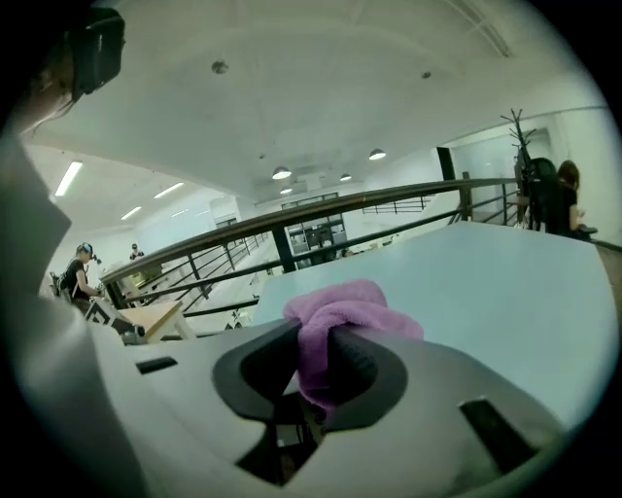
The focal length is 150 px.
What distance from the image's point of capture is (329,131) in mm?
3537

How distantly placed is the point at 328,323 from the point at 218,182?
403.6 cm

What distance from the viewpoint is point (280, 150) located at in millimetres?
3873

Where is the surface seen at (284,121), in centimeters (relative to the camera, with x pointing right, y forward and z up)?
(-67.4, 280.1, 297.9)

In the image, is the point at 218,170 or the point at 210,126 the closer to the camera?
the point at 210,126

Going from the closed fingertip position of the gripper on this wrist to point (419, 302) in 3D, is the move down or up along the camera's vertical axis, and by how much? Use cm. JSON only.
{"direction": "down", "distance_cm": 6.0}

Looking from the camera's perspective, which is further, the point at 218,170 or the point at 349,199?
the point at 218,170

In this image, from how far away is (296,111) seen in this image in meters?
2.58

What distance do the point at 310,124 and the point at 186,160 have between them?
2.98m

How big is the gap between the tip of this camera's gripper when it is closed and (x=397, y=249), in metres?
0.57

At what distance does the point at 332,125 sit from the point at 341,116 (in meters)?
0.40

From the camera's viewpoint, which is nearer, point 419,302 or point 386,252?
point 419,302

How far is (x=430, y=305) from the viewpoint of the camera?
0.23m

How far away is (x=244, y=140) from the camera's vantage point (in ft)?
9.72

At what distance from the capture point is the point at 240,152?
3.33m

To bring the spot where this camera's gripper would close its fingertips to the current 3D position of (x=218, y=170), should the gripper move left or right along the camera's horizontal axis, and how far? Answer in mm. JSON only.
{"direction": "left", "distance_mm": 2216}

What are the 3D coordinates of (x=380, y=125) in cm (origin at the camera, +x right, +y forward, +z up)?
(191.6, 323.8, 344.2)

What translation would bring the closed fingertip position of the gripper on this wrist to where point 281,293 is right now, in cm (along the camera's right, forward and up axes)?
(-9.4, 34.5, -9.4)

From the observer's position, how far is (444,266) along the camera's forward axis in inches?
13.26

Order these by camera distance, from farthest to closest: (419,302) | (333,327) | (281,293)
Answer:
1. (281,293)
2. (419,302)
3. (333,327)

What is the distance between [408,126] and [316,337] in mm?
5117

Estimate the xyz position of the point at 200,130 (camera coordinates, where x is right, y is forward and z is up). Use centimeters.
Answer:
(-209.0, 189.4, 217.3)

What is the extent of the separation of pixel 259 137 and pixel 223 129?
38.05 inches

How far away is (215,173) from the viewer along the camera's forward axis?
2.78m

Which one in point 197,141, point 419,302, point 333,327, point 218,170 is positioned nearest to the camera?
point 333,327

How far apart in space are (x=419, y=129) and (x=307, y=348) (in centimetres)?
522.9

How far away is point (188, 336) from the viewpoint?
53.2 centimetres
